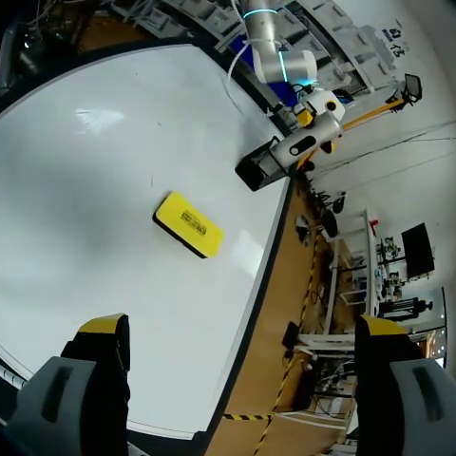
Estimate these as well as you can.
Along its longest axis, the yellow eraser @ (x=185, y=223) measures 4.3 inches.
